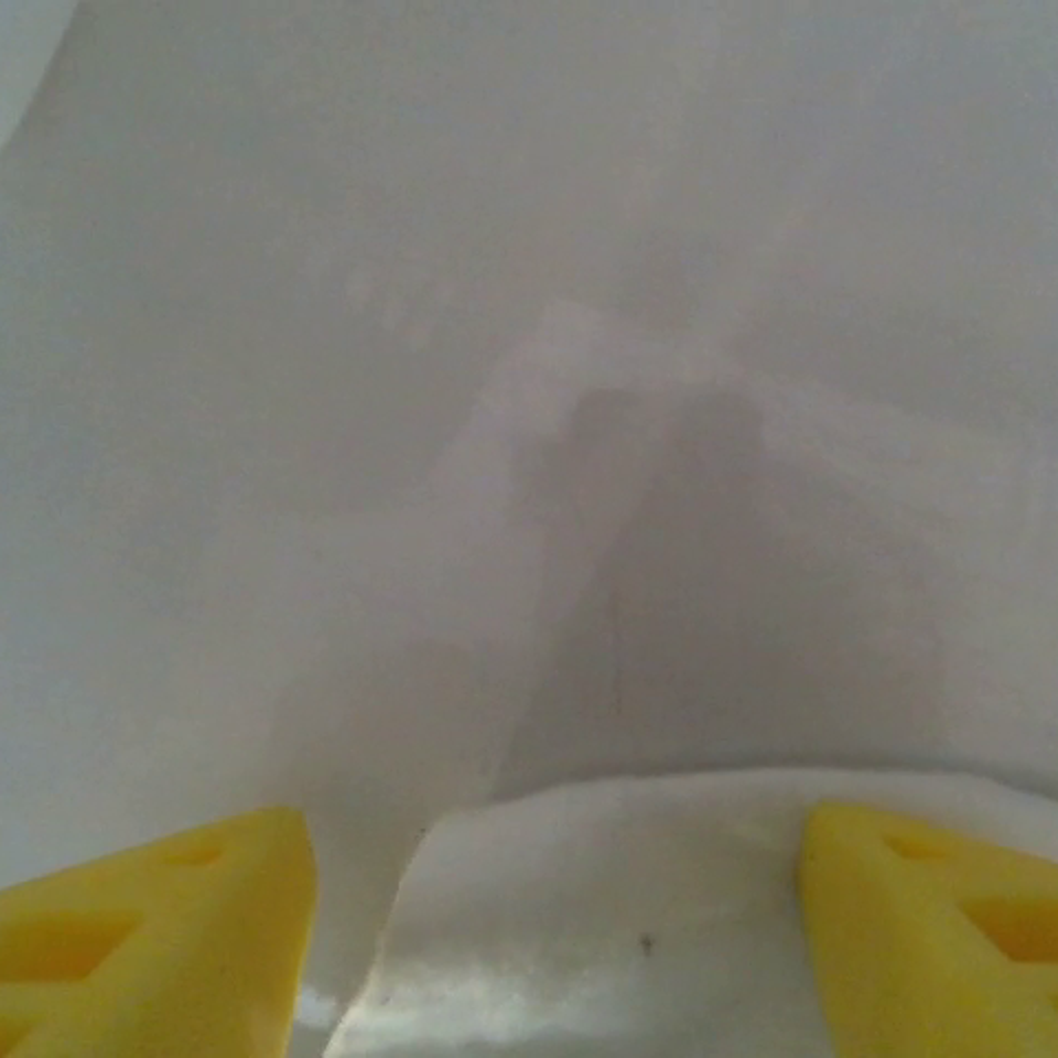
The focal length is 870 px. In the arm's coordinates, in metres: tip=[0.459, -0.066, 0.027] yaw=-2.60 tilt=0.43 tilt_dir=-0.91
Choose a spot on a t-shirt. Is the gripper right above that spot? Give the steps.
T-shirt: at (673, 904)
Going straight down, the gripper lands at: (556, 844)
Gap right in the picture ≈ 0.013 m
Gap up in the picture ≈ -0.007 m
Picture right, in the arm's axes = (cos(yaw), sin(yaw)) = (cos(-2.60), sin(-2.60)) = (-0.857, -0.516)
Picture up, in the arm's axes = (-sin(yaw), cos(yaw)) = (0.516, -0.857)
Move = gap right × picture right + gap up × picture up = 0.013 × (-0.857, -0.516) + (-0.007) × (0.516, -0.857) = (-0.015, -0.001) m
New position = tip + move = (0.459, -0.066) + (-0.015, -0.001) = (0.444, -0.067) m
Length of the move = √((-0.015)² + (-0.001)²) = 0.015 m
Lined up (within 0.02 m)? 0.015 < 0.02, so yes
